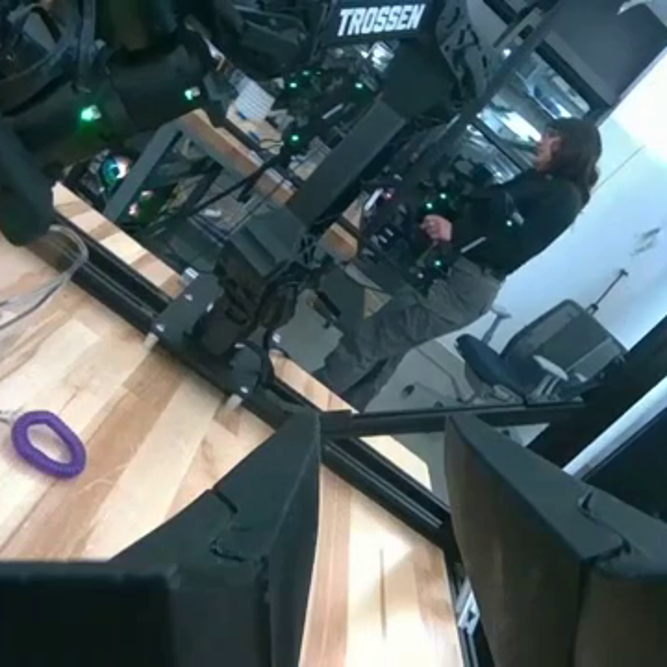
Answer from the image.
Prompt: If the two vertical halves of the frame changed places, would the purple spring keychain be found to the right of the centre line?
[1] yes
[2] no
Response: [1]

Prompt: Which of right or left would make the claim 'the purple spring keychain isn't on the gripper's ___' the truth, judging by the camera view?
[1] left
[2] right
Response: [2]

